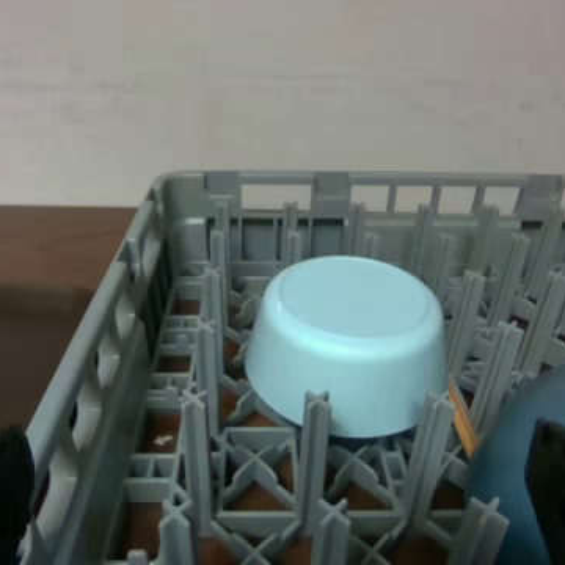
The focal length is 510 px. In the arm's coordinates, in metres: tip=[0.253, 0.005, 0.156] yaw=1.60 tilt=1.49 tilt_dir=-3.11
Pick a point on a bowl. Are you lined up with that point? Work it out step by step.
Bowl: at (349, 346)
Going straight down, the gripper lands: below the picture
Gap right in the picture ≈ 0.036 m
Gap up in the picture ≈ 0.131 m
Picture right, in the arm's axes = (cos(yaw), sin(yaw)) = (cos(1.60), sin(1.60)) = (-0.029, 1.000)
Picture up, in the arm's axes = (-sin(yaw), cos(yaw)) = (-1.000, -0.029)
Move = gap right * picture right + gap up * picture up = 0.036 * (-0.029, 1.000) + 0.131 * (-1.000, -0.029) = (-0.132, 0.032) m
Goal = tip + move = (0.253, 0.005) + (-0.132, 0.032) = (0.121, 0.037) m
Length of the move = sqrt((-0.132)^2 + 0.032^2) = 0.136 m
Lined up (within 0.02 m)? 0.136 >= 0.02, so no
